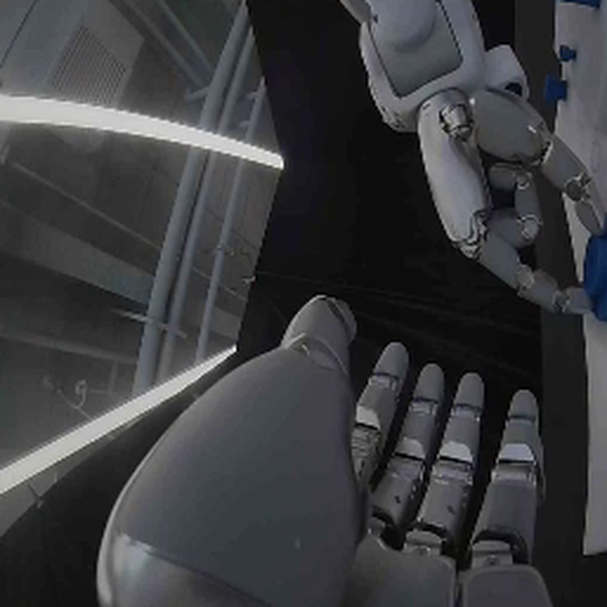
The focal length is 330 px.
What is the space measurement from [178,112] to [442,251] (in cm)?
229.4

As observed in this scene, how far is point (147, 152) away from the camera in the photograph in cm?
224.6

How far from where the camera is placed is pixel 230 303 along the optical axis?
2874 mm

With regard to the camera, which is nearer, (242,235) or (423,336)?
(423,336)

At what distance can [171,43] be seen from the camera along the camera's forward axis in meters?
2.234

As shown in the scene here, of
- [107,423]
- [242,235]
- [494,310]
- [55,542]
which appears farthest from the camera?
[242,235]

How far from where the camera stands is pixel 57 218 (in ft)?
5.782

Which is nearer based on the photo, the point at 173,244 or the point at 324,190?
the point at 324,190

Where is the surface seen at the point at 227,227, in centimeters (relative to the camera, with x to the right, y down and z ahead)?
(-68.3, -55.8, 282.9)

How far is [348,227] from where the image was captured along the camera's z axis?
1.421 m

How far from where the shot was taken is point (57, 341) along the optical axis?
1.795 m

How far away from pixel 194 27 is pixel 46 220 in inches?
70.65

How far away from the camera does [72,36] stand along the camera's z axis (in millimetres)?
1683

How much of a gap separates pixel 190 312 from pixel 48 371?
116.2 cm

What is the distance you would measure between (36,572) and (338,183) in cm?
168.5

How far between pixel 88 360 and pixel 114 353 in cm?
20.4

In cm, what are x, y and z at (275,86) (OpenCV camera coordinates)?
(-13.4, -87.8, 147.6)

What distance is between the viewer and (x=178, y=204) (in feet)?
7.718

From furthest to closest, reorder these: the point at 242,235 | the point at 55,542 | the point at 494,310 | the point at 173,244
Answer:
the point at 242,235 > the point at 173,244 > the point at 494,310 > the point at 55,542

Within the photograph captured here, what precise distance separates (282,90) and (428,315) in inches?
43.84

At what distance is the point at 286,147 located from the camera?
1660mm

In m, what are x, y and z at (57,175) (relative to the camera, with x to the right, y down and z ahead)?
(-1.660, -0.740, 1.735)

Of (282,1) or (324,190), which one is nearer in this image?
(282,1)
